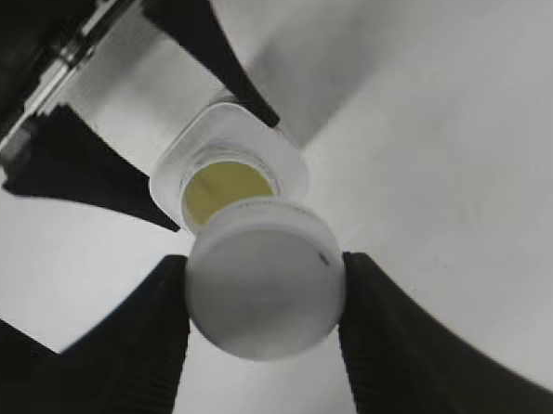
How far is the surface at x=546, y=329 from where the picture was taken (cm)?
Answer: 32.0 cm.
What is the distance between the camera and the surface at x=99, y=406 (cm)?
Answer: 6.1 cm.
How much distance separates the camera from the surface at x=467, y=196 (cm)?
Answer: 29.1 cm.
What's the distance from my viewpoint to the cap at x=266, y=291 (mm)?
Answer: 105 mm.
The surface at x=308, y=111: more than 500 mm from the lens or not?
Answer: No.
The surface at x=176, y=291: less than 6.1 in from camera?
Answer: Yes.
